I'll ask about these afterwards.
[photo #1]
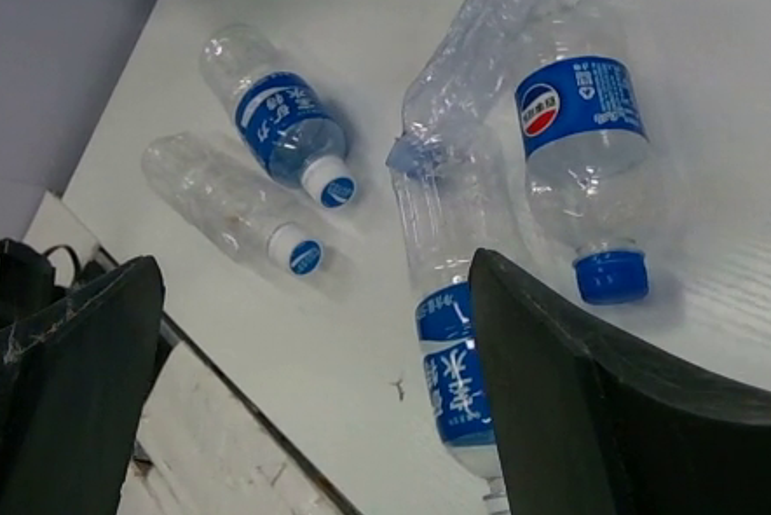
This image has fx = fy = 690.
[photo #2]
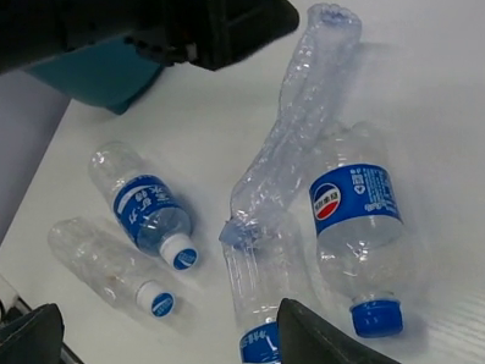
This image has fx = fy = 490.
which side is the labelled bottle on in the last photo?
right

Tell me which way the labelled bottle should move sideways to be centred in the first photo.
left

